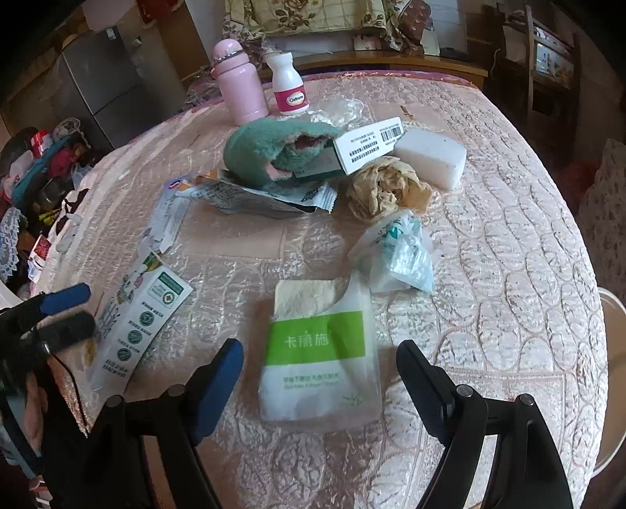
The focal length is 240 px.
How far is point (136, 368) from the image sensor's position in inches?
5.76

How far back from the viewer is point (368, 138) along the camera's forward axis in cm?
15.2

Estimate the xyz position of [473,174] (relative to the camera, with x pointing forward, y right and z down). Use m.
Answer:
(0.181, 0.152, -0.098)

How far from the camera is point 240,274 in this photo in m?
0.17

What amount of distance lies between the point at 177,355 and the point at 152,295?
0.05 m

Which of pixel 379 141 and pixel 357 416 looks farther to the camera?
pixel 379 141

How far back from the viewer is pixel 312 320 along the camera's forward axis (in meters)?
0.12

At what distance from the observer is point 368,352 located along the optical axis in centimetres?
10.7

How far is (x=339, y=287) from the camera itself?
0.13 metres

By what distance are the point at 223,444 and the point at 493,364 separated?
0.534 ft

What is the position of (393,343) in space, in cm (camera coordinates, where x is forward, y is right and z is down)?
(12.4, 4.2, 3.7)

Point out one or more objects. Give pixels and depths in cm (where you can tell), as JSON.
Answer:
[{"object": "white carton box", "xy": [363, 147], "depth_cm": 15.0}, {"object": "scrunched clear plastic bag", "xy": [398, 255]}, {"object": "green fleecy slipper", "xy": [266, 153], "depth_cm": 12.7}, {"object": "pink metal flask", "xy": [238, 86], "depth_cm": 28.0}, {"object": "crumpled printed foil pouch", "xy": [250, 199]}, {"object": "white pill bottle", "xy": [287, 88], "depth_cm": 28.5}]

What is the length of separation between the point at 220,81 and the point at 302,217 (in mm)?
317

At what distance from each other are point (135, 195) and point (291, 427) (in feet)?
1.43

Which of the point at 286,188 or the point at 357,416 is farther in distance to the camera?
the point at 286,188

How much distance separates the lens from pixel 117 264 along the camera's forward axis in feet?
0.74

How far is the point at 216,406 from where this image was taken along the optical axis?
0.257ft
